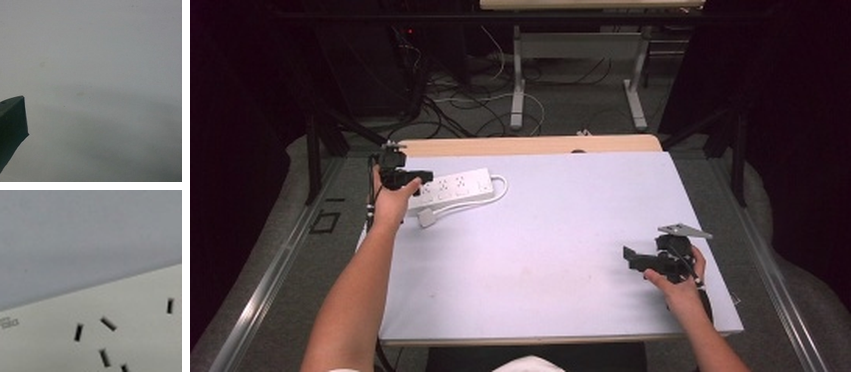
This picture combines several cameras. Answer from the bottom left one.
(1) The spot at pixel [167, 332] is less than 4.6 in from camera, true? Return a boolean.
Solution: False
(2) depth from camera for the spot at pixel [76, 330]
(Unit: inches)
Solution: 6.5
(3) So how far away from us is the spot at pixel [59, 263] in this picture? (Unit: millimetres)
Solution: 209
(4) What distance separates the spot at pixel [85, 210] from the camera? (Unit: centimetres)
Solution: 22.8
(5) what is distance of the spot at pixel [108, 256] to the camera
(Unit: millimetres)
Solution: 213
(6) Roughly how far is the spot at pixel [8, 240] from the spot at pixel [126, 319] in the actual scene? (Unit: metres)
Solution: 0.085
